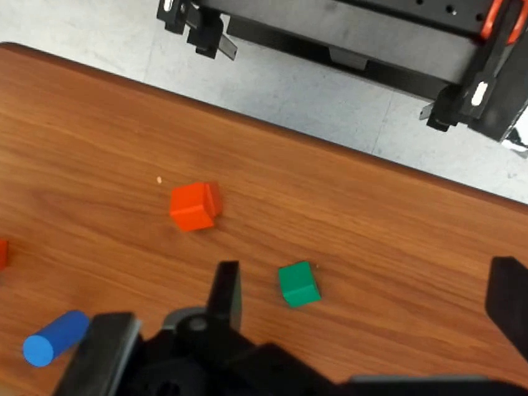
how wide the blue cylinder is?
approx. 0.027 m
I need the width of the green block at (298, 284).
approx. 0.031 m
